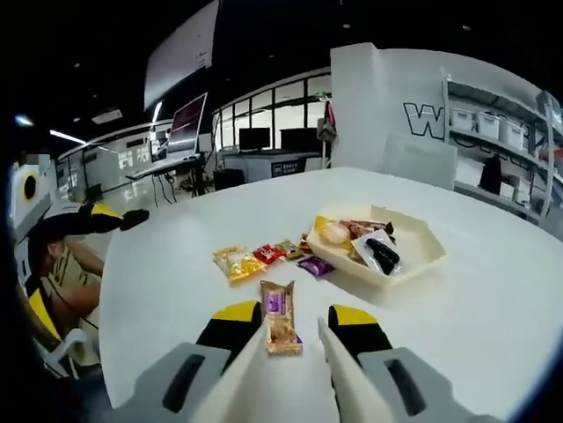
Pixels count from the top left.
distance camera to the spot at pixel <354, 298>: 181 millimetres.
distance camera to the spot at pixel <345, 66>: 1945 millimetres.
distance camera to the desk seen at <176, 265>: 230 millimetres.
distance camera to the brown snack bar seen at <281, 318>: 146 millimetres.
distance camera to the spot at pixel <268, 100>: 3815 millimetres.
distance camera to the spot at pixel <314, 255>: 256 millimetres.
